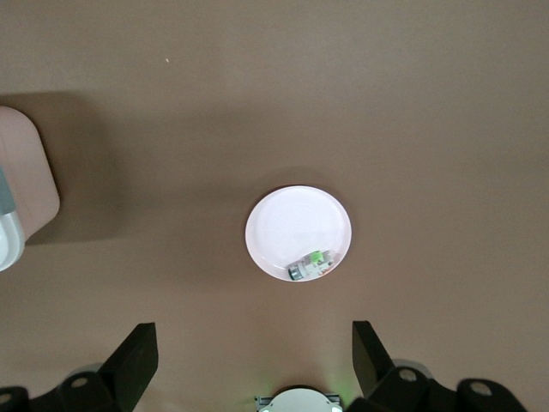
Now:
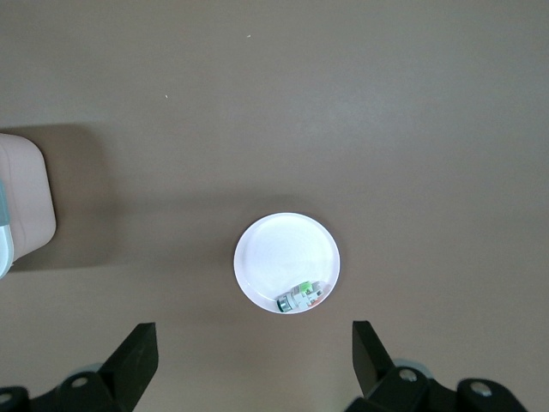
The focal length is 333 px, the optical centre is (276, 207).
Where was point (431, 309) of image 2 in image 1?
[436, 274]
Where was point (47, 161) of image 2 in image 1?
[42, 134]
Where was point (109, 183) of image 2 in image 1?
[111, 156]
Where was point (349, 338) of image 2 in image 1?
[356, 301]
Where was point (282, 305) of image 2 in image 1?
[293, 274]
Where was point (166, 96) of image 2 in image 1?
[166, 60]
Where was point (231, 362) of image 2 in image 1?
[243, 324]
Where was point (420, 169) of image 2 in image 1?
[438, 139]
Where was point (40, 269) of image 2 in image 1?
[49, 243]
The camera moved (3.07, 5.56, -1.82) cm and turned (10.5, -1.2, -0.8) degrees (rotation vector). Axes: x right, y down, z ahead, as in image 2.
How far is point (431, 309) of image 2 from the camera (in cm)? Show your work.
Same point in image 1: (436, 274)
Lens distortion: small
With the camera's turn undone = (436, 274) rotated by (-10.5, 1.2, 0.8) degrees = (453, 344)
Disparity in y = 344 − 309 = 35 px
Pixels from centre = 344 − 207 = 137 px
Depth = (focal length × move down − pixels from centre × move ahead) ÷ disparity = (333 × 5.56 − 137 × (-1.82)) ÷ 35 = (1851.48 − (-249.34)) ÷ 35 = 2100.82 ÷ 35 = 60.0 cm
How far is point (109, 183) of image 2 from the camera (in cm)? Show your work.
Same point in image 1: (111, 156)
Lens distortion: small
With the camera's turn undone = (111, 156) rotated by (-10.5, 1.2, 0.8) degrees = (122, 215)
Disparity in y = 215 − 183 = 32 px
Pixels from centre = 215 − 207 = 8 px
Depth = (focal length × move down − pixels from centre × move ahead) ÷ disparity = (333 × 5.56 − 8 × (-1.82)) ÷ 32 = (1851.48 − (-14.56)) ÷ 32 = 1866.04 ÷ 32 = 58.3 cm
